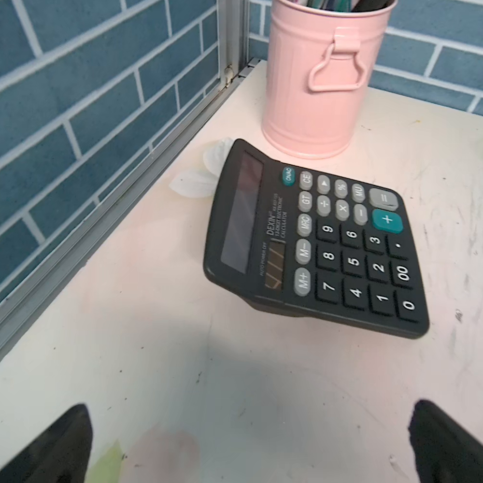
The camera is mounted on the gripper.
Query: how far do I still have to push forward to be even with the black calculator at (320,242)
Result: The black calculator at (320,242) is 4.9 inches ahead.
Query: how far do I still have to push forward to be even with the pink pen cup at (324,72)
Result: The pink pen cup at (324,72) is 8.0 inches ahead.
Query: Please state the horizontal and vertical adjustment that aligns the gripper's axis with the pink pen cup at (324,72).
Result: Aligning the claw with the pink pen cup at (324,72) in gripper coordinates takes 2.2 inches to the right and 2.8 inches up.
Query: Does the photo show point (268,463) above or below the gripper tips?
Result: In the photo, point (268,463) is below the gripper tips.
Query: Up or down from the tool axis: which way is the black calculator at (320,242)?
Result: In the gripper frame, pointing straight at the black calculator at (320,242) requires the gripper to move down.
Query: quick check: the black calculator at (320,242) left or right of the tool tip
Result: From what I can see, right.
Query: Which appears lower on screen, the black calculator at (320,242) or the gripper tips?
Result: In the image, the gripper tips appear lower than the black calculator at (320,242).
